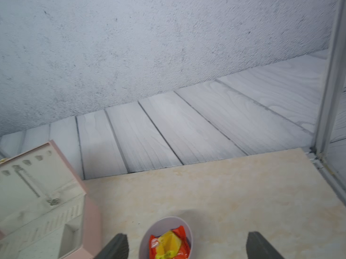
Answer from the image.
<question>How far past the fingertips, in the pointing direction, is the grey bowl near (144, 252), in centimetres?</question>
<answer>about 13.0 cm</answer>
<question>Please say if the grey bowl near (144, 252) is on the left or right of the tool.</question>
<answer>left</answer>
